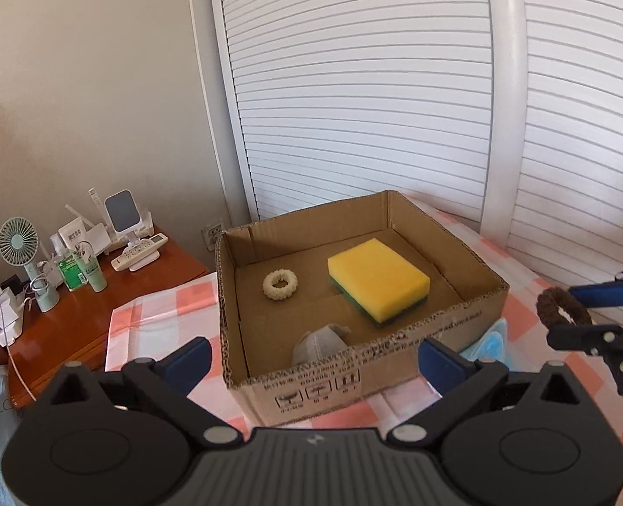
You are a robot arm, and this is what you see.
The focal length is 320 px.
In this image, the depth of the surface at column 333, row 35 is roughly 53 centimetres.
Between the surface at column 476, row 112 and the surface at column 121, row 217, the lens is nearest to the surface at column 476, row 112.
Of the two, the surface at column 323, row 54 and the surface at column 340, row 270, the one nearest the camera is the surface at column 340, row 270.
